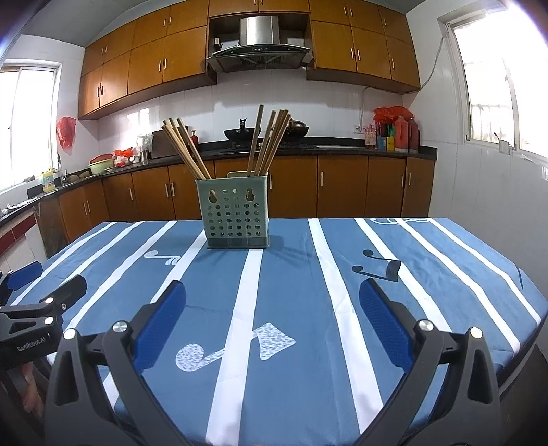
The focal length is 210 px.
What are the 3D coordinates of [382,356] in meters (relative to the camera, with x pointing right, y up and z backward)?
(0.119, -0.145, -0.174)

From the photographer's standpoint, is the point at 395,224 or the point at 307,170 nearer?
the point at 395,224

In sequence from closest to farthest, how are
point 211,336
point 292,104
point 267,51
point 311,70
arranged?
point 211,336 < point 267,51 < point 311,70 < point 292,104

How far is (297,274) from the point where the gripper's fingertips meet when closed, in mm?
210

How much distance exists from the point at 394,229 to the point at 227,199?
411 mm

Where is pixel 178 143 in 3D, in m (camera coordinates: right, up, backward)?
(-0.162, 0.138, -0.317)

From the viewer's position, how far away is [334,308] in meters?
0.254

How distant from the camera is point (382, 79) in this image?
143.1 cm

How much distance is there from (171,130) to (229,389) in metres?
0.369

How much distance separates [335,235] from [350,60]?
1761 mm

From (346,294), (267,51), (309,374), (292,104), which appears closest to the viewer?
(309,374)

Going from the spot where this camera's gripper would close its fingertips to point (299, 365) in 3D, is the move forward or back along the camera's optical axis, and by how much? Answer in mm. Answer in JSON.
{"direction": "forward", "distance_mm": 50}

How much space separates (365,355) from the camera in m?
0.179

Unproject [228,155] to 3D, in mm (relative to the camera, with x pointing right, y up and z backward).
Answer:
(-323, 491, -1435)

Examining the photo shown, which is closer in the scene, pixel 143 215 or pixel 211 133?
pixel 143 215

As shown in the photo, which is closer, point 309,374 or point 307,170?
point 309,374

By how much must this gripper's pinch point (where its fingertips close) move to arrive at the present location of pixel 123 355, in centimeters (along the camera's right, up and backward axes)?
(-5.3, -0.9, 8.1)

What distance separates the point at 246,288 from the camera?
303 millimetres

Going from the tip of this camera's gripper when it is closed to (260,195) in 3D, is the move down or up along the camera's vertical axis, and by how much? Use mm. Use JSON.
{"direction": "up", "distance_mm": 88}

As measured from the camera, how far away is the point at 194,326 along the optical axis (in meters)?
0.228

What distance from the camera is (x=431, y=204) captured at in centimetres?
158.8

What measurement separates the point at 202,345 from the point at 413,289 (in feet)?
1.015

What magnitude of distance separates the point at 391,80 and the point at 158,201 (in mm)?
2350

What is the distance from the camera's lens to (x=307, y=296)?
0.281m

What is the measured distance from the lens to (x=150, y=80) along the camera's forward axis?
1.316 m

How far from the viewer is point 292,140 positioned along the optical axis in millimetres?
1661

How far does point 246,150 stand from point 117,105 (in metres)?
1.592
